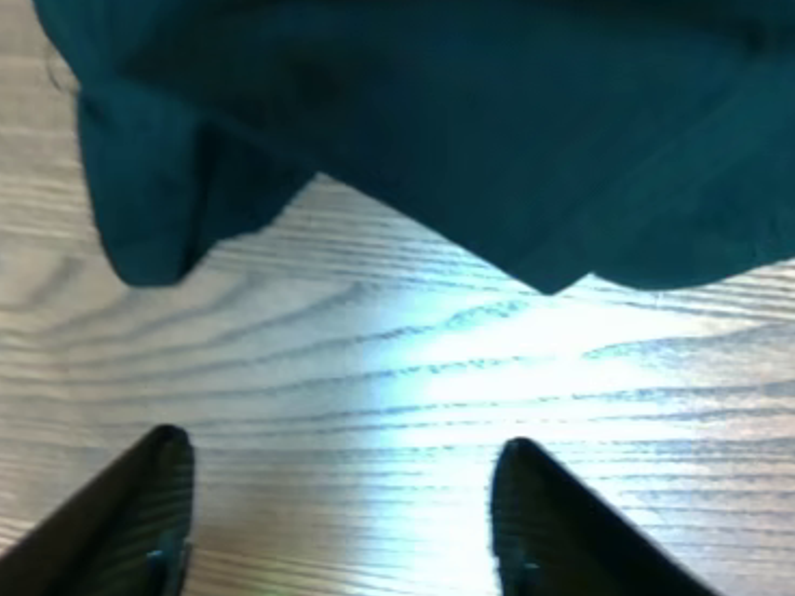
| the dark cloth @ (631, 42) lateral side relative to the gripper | right |
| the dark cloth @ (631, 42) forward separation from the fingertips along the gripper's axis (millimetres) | 108 |
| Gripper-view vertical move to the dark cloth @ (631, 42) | up |
